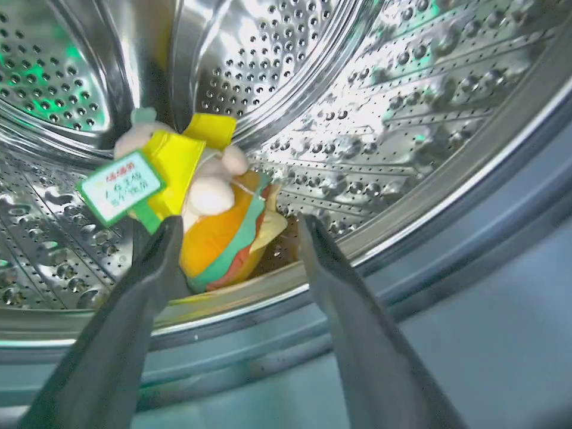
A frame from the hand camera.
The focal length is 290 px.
Prompt: What depth does the camera see the point at (274, 337) at?
Options: 14 centimetres | 3 centimetres | 7 centimetres
Response: 14 centimetres

Prompt: The point at (393, 221) or the point at (277, 348): which one is nearer the camera?
Options: the point at (277, 348) | the point at (393, 221)
Response: the point at (277, 348)

Prompt: Under 28 centimetres from the camera, the point at (532, 140)?
Options: No | Yes
Response: Yes

Prompt: Estimate how far the point at (393, 221) lies from the point at (274, 337) in the physical scene.
Options: 2 centimetres | 4 centimetres | 17 centimetres | 9 centimetres
Response: 9 centimetres

Prompt: Can you tell how far the point at (433, 200) is from the camera?
Options: 4 centimetres | 15 centimetres | 30 centimetres | 8 centimetres
Response: 15 centimetres

Prompt: How far away does the point at (300, 335) sit from the point where this was shot?
Options: 51 centimetres | 27 centimetres | 14 centimetres
Response: 14 centimetres

